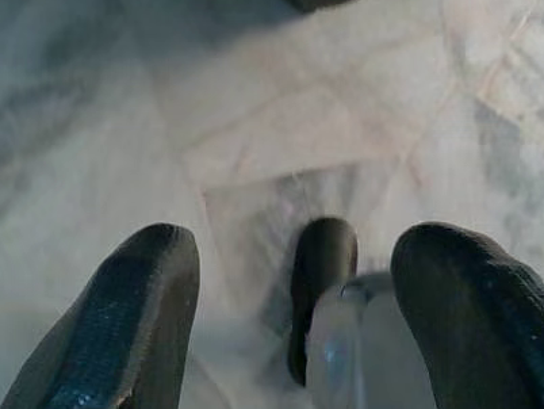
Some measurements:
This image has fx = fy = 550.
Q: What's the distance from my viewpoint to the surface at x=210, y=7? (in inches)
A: about 24.9 in
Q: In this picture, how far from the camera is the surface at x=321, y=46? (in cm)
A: about 63.9 cm
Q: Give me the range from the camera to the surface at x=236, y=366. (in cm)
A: about 63.8 cm
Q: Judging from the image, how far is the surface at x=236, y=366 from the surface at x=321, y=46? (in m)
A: about 0.385 m
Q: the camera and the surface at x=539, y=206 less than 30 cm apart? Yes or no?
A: no
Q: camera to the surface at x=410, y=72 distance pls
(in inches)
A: about 25.3 in
